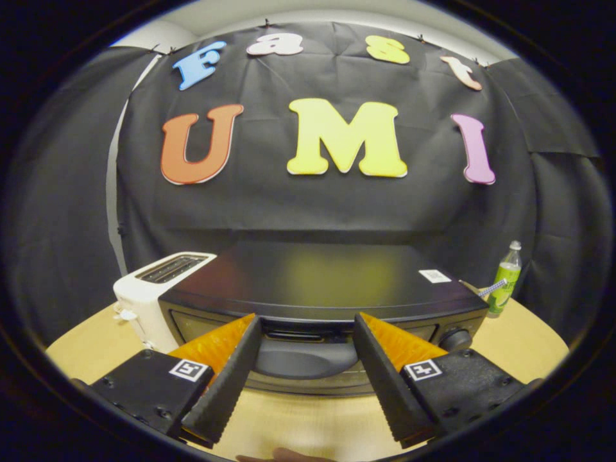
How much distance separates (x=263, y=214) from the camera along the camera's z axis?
587 millimetres

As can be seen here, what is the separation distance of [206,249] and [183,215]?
0.504ft

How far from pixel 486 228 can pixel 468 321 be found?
0.679 meters

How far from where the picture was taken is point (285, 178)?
0.577 meters

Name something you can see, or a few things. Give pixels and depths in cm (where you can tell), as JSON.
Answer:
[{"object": "small white label", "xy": [435, 276]}, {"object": "round knob", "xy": [457, 337], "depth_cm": 13.3}]

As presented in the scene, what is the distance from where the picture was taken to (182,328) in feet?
0.558

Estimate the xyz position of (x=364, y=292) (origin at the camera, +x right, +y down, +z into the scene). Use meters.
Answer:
(0.060, 0.074, 0.204)

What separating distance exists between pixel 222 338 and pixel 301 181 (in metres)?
0.531

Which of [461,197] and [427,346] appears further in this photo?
[461,197]

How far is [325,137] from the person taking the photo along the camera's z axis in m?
0.561

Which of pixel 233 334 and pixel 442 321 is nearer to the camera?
pixel 233 334

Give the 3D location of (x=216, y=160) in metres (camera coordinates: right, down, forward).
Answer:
(-0.285, -0.252, 0.565)

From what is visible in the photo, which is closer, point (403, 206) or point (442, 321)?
point (442, 321)

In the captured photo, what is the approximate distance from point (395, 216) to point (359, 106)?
17.03 inches

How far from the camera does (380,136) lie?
1.819 feet

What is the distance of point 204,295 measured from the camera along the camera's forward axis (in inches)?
7.30

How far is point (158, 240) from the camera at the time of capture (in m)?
0.598

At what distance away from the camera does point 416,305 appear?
166 mm
